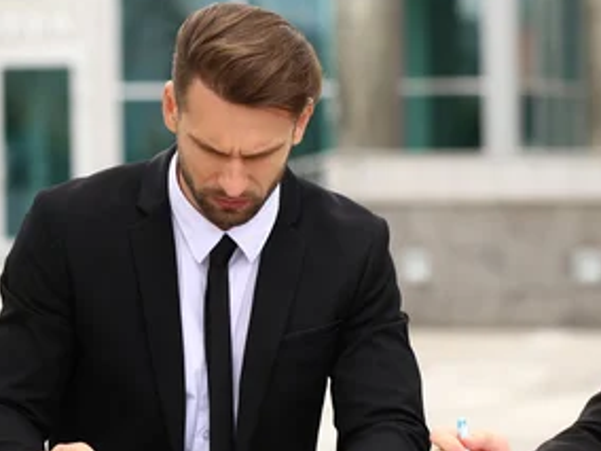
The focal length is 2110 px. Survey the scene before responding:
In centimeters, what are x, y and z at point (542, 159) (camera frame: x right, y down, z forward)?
(205, -55, 1782)

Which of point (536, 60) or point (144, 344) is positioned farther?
point (536, 60)

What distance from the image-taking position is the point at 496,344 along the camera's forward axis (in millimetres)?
17048

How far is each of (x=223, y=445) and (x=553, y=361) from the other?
11637 millimetres

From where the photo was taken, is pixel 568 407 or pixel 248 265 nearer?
pixel 248 265

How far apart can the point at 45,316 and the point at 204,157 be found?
53 centimetres

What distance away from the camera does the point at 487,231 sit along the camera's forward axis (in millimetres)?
18022

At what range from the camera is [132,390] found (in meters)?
4.25

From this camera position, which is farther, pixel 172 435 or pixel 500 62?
pixel 500 62

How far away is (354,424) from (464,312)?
1397 centimetres

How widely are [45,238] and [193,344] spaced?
40 cm

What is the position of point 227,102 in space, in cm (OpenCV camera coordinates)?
(-14, -23, 399)

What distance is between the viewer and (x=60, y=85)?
99.1ft

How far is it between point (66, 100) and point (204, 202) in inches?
1035

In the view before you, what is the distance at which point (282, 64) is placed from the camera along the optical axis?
4012 millimetres

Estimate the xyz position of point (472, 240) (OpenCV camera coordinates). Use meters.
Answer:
(1.48, 0.13, 18.08)

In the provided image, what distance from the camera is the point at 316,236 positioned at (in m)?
4.35

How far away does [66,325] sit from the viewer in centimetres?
433

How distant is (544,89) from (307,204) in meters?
24.4

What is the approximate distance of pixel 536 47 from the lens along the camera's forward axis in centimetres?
2819

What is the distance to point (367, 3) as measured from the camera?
79.1ft

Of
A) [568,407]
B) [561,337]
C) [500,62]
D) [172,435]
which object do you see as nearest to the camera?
[172,435]

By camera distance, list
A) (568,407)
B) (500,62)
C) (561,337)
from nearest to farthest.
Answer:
(568,407) → (561,337) → (500,62)
